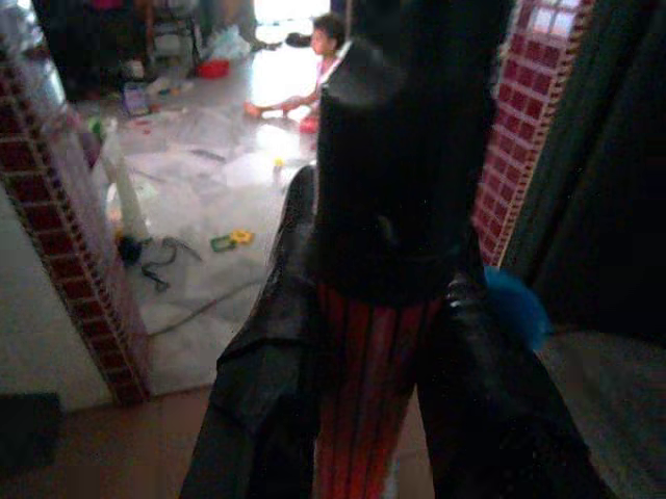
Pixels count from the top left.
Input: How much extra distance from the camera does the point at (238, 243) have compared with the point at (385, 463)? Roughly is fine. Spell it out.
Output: one thousand two hundred seventy-two millimetres
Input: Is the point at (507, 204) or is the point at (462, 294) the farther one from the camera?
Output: the point at (507, 204)
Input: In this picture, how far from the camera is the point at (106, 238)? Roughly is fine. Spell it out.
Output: seven hundred ninety-seven millimetres
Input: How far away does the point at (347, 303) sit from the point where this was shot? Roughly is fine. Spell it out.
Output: sixty-five millimetres
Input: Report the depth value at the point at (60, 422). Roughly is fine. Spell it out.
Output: eight hundred seventy-one millimetres
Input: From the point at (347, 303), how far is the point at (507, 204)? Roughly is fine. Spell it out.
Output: nine hundred eighty-five millimetres
